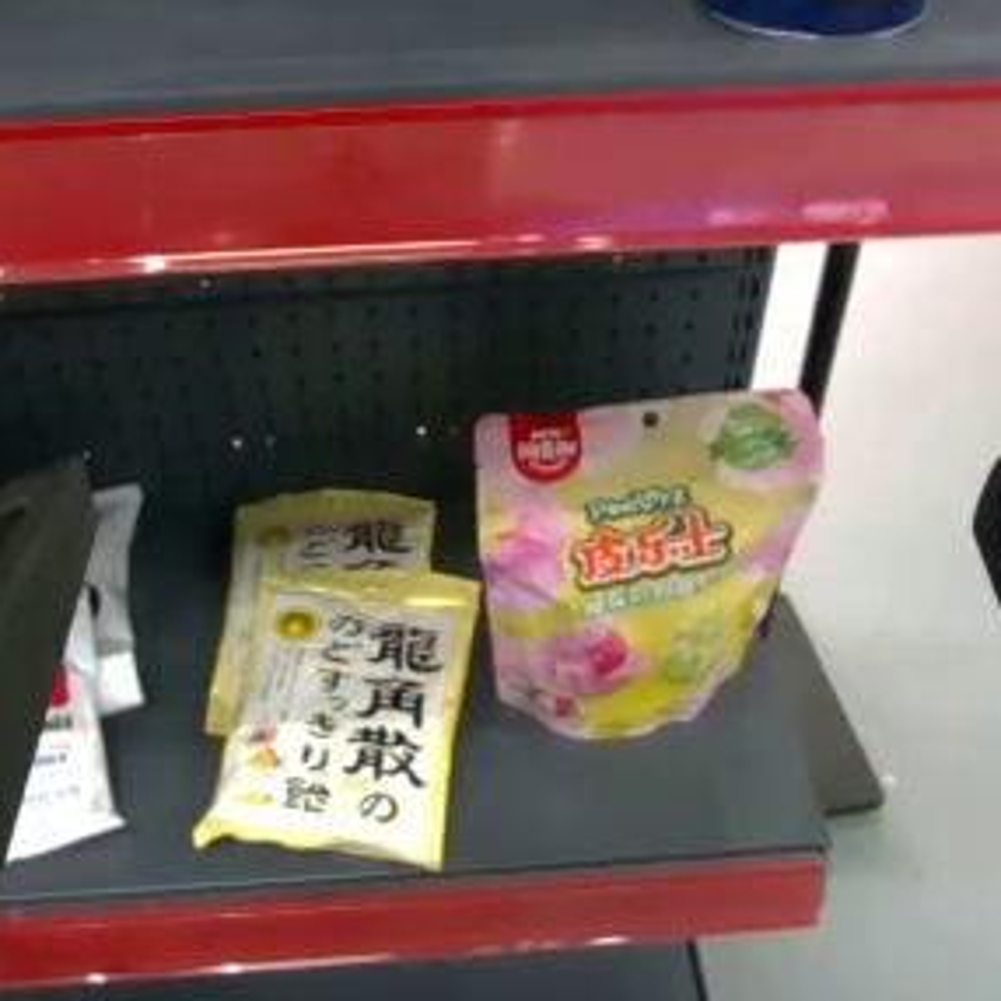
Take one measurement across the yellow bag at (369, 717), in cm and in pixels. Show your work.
Real span ≈ 11.8 cm
Endpoints: (246, 699), (454, 730)
Span in pixels = √((454 − 246)² + (730 − 699)²) = 210 px
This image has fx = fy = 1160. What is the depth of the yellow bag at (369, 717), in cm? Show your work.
Distance from the camera = focal length × real span ÷ span in pixels = 1160 × 11.8 ÷ 210 = 65.2 cm
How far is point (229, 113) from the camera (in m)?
0.295
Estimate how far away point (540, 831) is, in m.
0.615
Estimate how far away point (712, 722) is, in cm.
66.7
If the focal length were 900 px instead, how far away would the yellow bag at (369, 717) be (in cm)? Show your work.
Distance from the camera = focal length × real span ÷ span in pixels = 900 × 11.8 ÷ 210 = 50.6 cm
